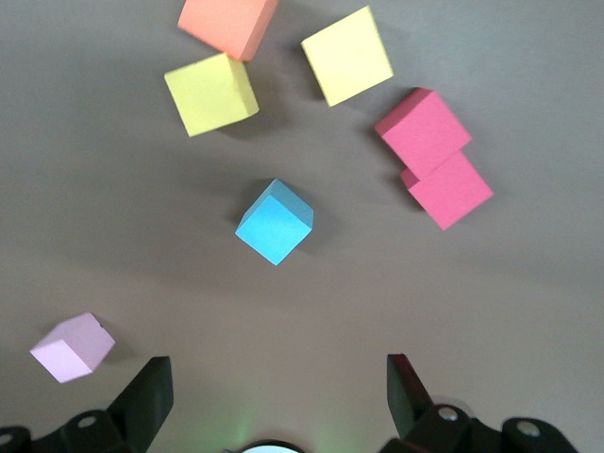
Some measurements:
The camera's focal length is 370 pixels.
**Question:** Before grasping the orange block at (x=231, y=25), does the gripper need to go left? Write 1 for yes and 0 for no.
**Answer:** 1

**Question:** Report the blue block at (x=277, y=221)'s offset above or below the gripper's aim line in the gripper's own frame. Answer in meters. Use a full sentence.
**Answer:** The up/down move of the end effector in its own frame that lines it up with the blue block at (x=277, y=221) is 0.041 meters up.

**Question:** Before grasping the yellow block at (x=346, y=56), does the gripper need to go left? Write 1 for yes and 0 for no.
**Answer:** 0

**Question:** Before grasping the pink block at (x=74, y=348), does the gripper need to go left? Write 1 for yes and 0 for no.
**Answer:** 1

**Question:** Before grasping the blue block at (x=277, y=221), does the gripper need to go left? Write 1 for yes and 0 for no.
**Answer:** 1

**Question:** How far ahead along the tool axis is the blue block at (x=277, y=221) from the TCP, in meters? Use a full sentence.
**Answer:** Measured along the approach axis, the fingertips are short of the blue block at (x=277, y=221) by 0.223 meters.

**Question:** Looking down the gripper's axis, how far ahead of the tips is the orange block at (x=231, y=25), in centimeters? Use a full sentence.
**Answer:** The forward offset of the orange block at (x=231, y=25) from the gripper's fingertips along the approach axis is 17.5 centimeters.

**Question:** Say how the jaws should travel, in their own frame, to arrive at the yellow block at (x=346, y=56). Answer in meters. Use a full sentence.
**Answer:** In the end effector's own frame, reaching the yellow block at (x=346, y=56) takes a move of 0.049 meters to the right, 0.189 meters up and 0.171 meters forward.

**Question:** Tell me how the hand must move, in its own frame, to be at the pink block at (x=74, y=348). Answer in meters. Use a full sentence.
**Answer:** In the end effector's own frame, reaching the pink block at (x=74, y=348) takes a move of 0.294 meters to the left, 0.138 meters down and 0.309 meters forward.

